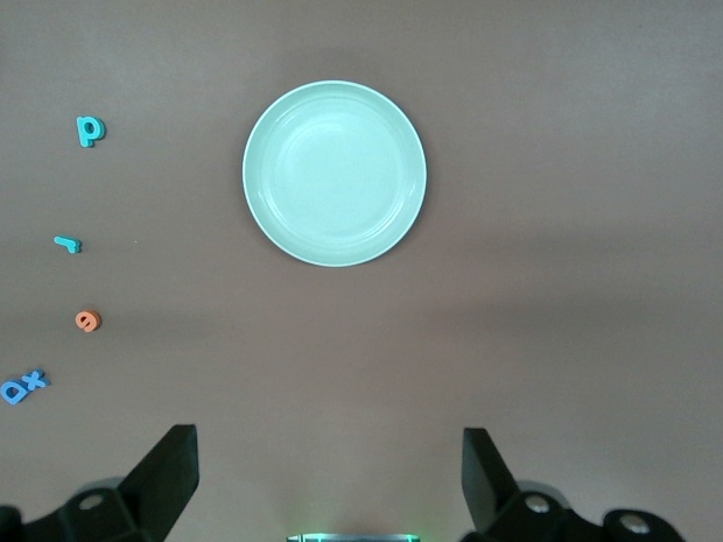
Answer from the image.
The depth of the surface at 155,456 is 12.6 centimetres.
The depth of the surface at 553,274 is 54.2 centimetres.
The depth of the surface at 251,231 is 53.2 centimetres.
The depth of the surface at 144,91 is 48.9 centimetres.
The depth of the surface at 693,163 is 50.5 centimetres.
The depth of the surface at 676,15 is 46.4 centimetres.
